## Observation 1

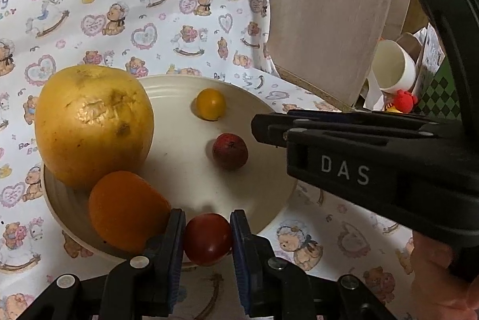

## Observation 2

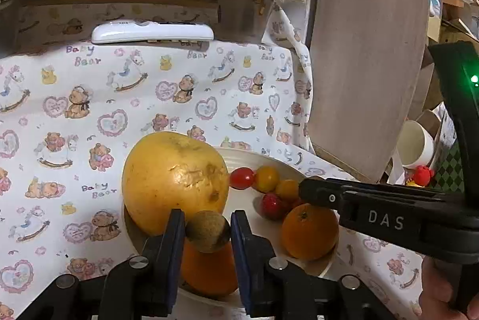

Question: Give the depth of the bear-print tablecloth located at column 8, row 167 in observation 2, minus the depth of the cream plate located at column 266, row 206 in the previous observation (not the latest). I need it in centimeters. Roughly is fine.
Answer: 5 cm

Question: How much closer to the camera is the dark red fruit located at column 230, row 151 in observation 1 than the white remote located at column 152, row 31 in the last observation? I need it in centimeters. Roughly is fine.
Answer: 6 cm

